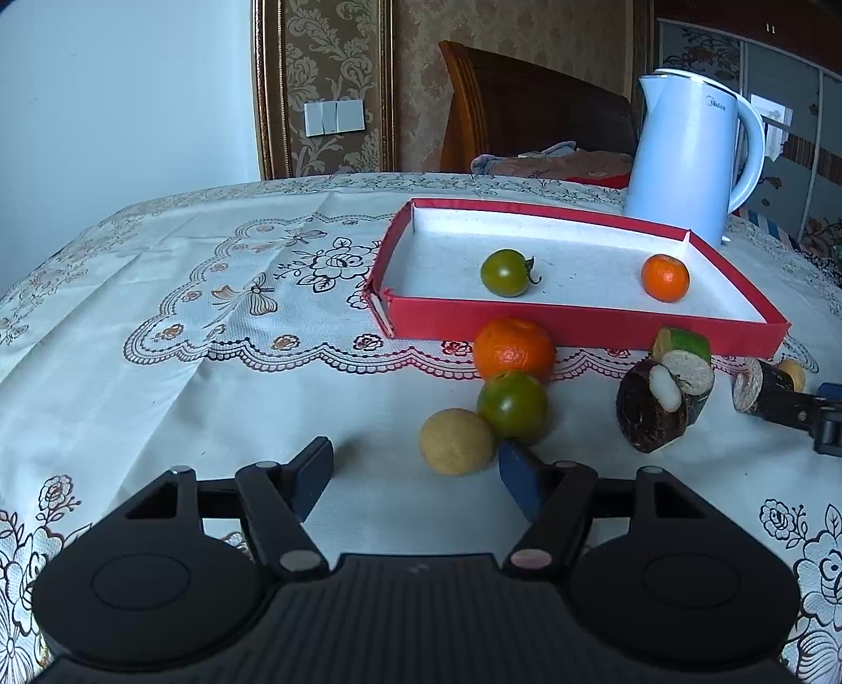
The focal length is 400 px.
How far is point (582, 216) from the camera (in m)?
0.366
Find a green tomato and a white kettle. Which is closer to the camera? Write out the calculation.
Green tomato: at (507, 272), depth ≈ 26.5 cm
White kettle: at (690, 153), depth ≈ 35.0 cm
Depths: 26.5 < 35.0
Answer: green tomato
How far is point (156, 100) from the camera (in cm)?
62.8
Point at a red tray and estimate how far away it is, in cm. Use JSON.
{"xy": [579, 319], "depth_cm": 21.8}
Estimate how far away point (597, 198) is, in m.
0.565
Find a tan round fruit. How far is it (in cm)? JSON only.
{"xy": [457, 441], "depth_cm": 15.5}
